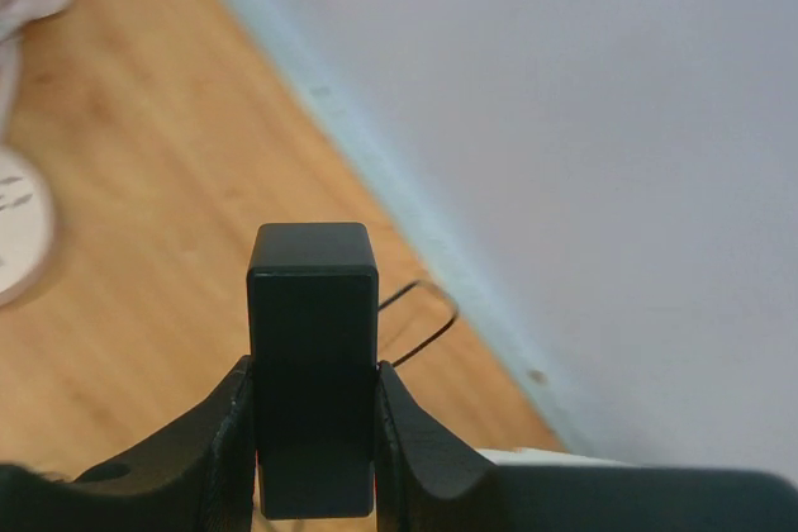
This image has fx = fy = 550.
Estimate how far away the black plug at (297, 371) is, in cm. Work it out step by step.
Physical span ≈ 2.9 cm
Opposite edges: (253, 371), (376, 371)
Span in the image = 376 - 253 = 123 px
Distance from the camera = focal length × physical span / span in the image = 550 × 2.9 / 123 = 13.0 cm
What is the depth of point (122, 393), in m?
0.349
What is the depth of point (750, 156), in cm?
26.9
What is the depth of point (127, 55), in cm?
39.4
